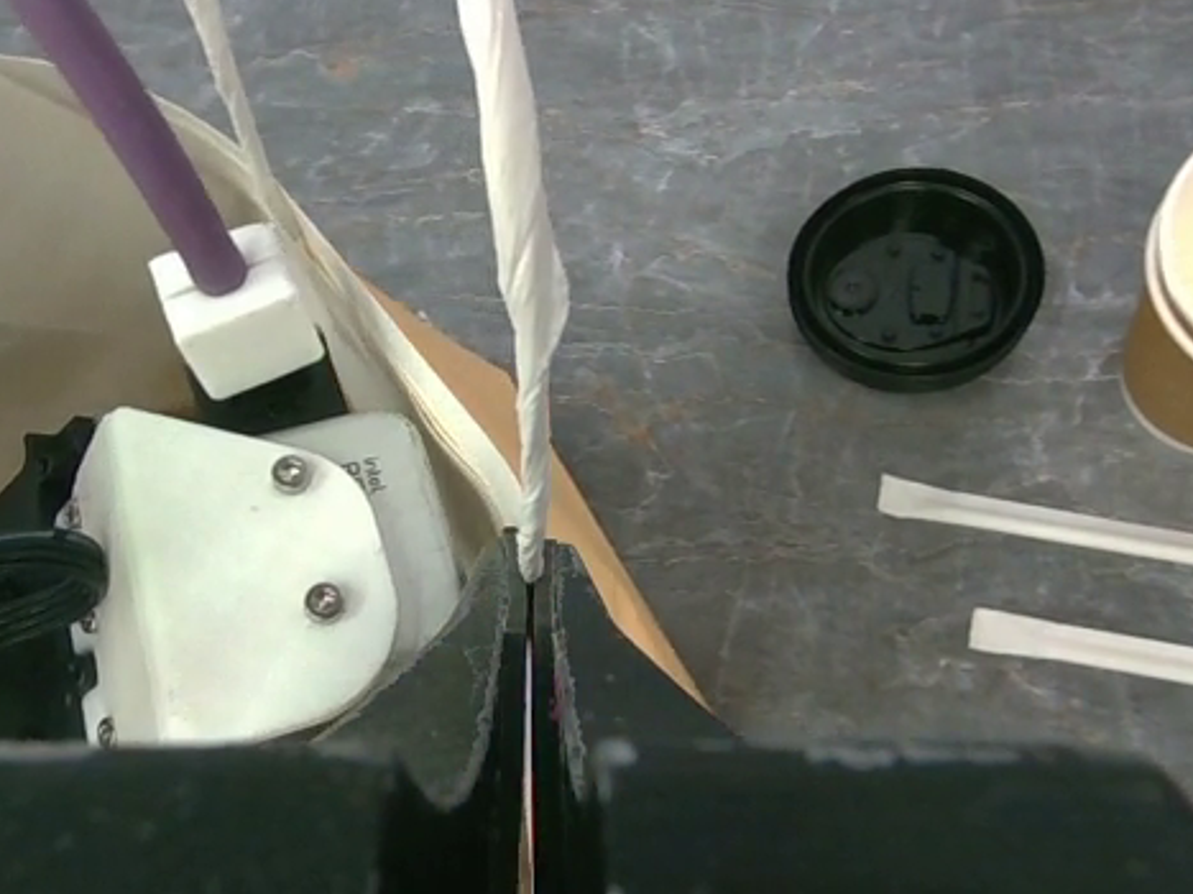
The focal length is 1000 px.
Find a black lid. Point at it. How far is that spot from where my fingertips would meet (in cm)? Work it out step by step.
Where the fingertips would meet: pixel (534, 566), depth: about 14.9 cm
Black lid: pixel (918, 272), depth: about 38.7 cm
Forward = object depth - fingertip depth = 38.7 - 14.9 = 23.8 cm
Right of the fingertips: about 14.6 cm
Down from the fingertips: about -8.1 cm
Straight-line distance = sqrt(forward^2 + right^2 + down^2) = sqrt(23.8^2 + 14.6^2 + (-8.1)^2) = 29.1 cm
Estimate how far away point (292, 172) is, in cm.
50.4
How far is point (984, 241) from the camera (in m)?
0.379
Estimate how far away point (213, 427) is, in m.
0.152
